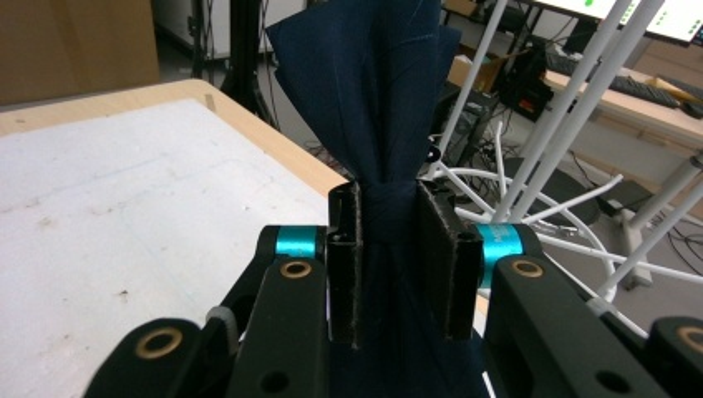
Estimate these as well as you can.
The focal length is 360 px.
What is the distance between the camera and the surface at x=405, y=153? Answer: around 0.3ft
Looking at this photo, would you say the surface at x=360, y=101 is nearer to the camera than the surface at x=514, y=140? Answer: yes
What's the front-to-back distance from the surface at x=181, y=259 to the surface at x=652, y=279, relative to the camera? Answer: around 3.7ft
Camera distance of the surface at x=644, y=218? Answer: around 5.2ft
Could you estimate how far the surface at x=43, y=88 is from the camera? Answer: around 5.1ft
